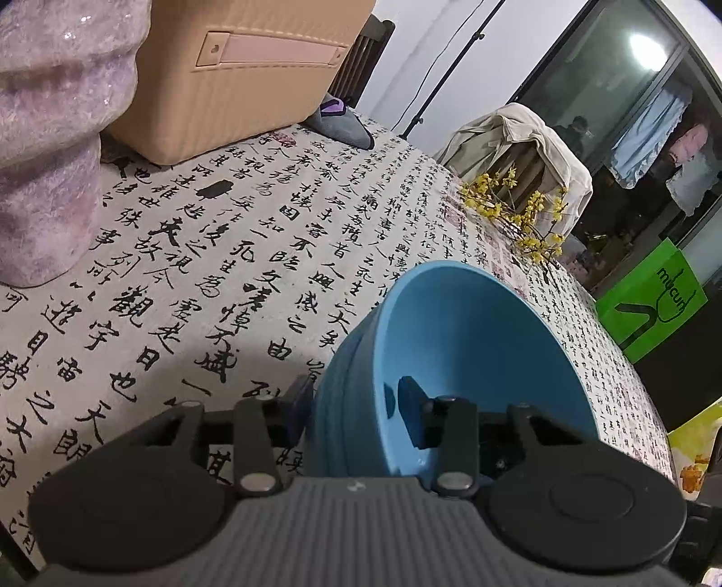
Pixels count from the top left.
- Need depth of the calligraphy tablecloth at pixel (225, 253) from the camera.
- I'd say 24.7 cm.
